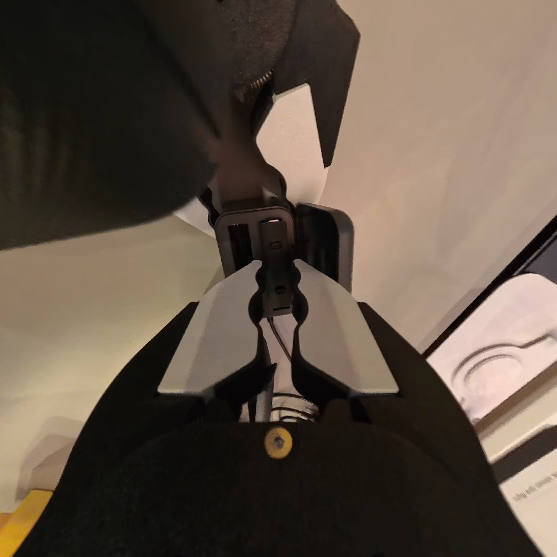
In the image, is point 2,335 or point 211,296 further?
point 2,335

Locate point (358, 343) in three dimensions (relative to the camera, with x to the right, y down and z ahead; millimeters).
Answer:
(26, 21, 77)

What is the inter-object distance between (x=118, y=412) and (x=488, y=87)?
261mm

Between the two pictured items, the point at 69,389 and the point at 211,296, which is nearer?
the point at 211,296

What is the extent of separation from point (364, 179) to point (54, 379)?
0.351 m

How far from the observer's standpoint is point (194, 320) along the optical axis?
0.086m

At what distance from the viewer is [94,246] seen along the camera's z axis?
0.185 metres

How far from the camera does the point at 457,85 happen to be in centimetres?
15.4

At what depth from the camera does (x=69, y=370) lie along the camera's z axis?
23.7cm

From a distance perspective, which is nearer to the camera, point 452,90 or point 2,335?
point 452,90

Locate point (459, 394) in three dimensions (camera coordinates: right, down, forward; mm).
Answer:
(224, 143, 289)

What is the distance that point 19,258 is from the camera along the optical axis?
184mm

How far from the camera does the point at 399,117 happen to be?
160 millimetres

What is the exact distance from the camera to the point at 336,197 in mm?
181

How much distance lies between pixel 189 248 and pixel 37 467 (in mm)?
376

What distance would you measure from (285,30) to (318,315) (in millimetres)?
89

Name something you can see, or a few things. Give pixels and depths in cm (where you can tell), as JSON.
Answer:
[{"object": "charger", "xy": [224, 238], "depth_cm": 13.8}, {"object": "thin cable", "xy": [279, 338]}]

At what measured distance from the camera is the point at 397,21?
0.139m
